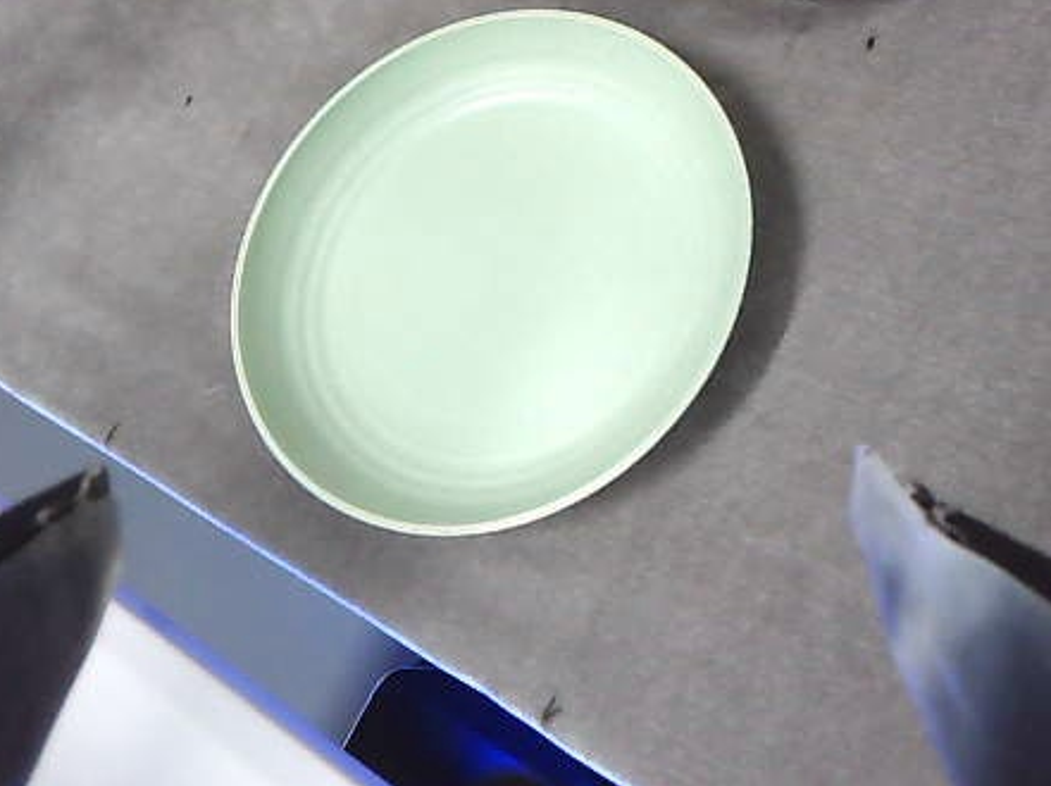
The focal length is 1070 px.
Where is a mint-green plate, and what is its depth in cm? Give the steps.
Location: (499, 265)
Opposite edges: (306, 489), (676, 57)
Apparent span = √((676 - 306)² + (489 - 57)²) = 569 px
Physical span ≈ 19.7 cm
Depth = focal length · physical span / apparent span = 1070 · 19.7 / 569 = 37.0 cm
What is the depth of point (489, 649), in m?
0.349
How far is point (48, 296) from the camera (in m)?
0.486
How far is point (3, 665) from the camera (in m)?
0.102
